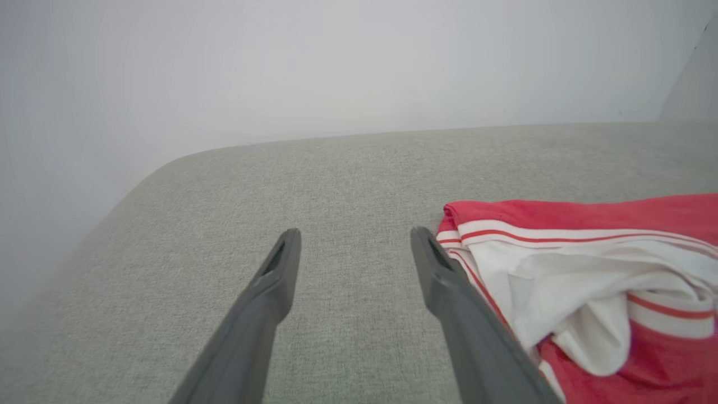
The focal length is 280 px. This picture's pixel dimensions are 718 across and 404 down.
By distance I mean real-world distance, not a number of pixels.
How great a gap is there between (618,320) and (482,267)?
7.3 centimetres

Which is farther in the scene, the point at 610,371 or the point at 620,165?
the point at 620,165

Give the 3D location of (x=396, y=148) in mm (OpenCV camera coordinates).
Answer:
(52, -58, 375)

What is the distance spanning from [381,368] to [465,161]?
24.2 cm

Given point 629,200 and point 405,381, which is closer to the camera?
point 405,381

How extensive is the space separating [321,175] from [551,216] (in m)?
0.228

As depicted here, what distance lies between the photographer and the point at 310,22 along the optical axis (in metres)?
0.494

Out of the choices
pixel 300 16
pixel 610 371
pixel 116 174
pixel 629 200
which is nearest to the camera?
pixel 610 371

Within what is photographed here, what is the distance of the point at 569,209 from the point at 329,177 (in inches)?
9.02

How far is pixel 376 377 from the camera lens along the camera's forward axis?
0.516ft

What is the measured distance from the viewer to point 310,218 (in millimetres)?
266

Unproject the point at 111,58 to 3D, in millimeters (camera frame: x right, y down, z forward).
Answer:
(-470, -254, 511)

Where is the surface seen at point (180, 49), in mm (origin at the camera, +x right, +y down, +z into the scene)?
(-332, -267, 510)

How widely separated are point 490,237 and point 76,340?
1.040 ft

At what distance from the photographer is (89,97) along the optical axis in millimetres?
550

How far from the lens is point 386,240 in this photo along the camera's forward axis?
0.762 feet

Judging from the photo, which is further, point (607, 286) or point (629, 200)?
point (629, 200)

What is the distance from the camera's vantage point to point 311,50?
0.522 m

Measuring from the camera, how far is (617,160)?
30.2 cm

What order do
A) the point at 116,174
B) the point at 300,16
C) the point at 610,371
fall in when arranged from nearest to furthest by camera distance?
the point at 610,371
the point at 300,16
the point at 116,174

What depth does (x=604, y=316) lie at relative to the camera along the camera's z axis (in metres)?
0.135

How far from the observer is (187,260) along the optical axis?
244 mm

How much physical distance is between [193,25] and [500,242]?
0.592 m
